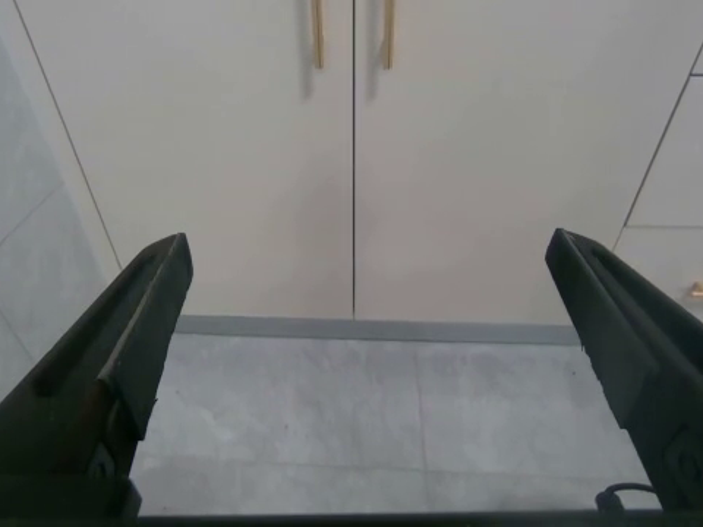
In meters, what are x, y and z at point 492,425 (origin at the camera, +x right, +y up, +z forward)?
(0.261, -0.300, 0.879)

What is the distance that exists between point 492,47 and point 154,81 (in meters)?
0.434

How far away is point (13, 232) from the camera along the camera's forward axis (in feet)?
1.979

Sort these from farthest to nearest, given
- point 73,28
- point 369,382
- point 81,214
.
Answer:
point 369,382 > point 81,214 > point 73,28

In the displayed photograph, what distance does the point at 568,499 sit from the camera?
78.6 centimetres

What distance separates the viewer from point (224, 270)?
0.832 meters

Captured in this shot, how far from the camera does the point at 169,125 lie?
655 millimetres

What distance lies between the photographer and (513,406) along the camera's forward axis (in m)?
0.905

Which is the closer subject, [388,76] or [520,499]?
[388,76]

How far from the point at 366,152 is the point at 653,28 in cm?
37.7

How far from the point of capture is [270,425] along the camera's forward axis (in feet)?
2.870

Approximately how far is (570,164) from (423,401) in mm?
496

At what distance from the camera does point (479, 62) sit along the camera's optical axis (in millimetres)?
598

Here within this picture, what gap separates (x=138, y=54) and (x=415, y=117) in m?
0.368

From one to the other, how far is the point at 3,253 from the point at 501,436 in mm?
836

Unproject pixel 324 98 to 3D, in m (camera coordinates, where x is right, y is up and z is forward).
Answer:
(-0.037, 0.219, 0.631)

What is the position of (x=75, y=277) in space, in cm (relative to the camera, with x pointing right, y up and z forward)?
(-44.5, -2.2, 74.4)

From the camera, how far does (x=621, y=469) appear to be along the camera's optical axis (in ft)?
2.706

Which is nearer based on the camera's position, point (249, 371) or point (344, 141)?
point (344, 141)

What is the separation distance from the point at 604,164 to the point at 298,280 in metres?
0.516

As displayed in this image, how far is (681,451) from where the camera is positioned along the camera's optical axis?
0.078 meters

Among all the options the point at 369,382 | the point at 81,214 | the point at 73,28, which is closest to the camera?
the point at 73,28

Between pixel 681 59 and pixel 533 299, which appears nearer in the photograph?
pixel 681 59
